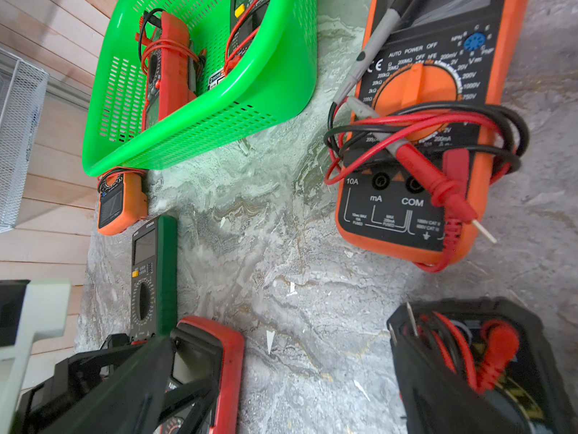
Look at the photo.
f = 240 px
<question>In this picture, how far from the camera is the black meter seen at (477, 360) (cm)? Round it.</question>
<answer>11</answer>
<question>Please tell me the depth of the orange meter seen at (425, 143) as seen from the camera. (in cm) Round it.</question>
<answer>13</answer>
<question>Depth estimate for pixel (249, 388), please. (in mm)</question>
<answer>228</answer>
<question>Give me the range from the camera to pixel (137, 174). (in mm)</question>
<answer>413</answer>
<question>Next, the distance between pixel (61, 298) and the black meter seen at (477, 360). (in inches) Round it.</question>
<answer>9</answer>
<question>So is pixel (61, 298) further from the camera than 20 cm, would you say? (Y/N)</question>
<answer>N</answer>
